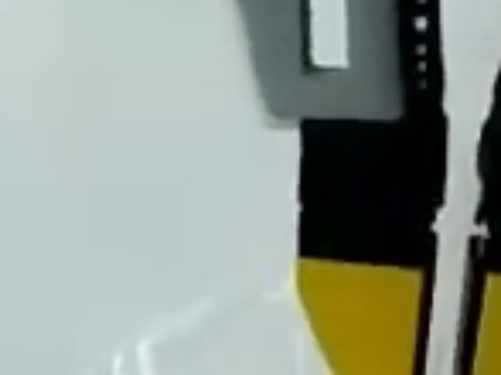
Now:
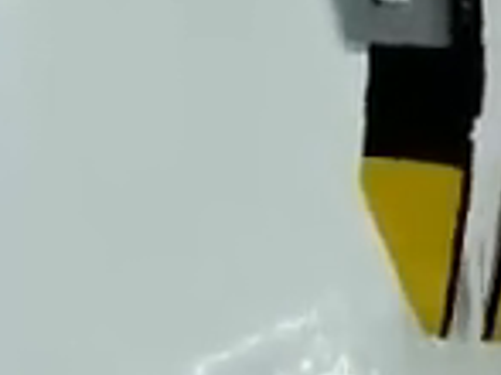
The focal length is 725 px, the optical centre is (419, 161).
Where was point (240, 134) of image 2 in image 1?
[256, 139]
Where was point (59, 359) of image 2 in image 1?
[66, 355]
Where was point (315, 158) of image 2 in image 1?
hidden
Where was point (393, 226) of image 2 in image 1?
moved
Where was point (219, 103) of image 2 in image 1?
[236, 108]
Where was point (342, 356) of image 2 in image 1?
hidden
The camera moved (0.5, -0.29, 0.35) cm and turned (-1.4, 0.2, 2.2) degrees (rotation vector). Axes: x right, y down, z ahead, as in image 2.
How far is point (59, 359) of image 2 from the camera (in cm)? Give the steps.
In image 1: (66, 355)
Lens distortion: too large to triangulate
Depth by eye ≈ 27.5 cm
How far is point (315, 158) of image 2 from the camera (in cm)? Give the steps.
In image 1: hidden, so can't triangulate
Depth by eye ≈ 28.4 cm
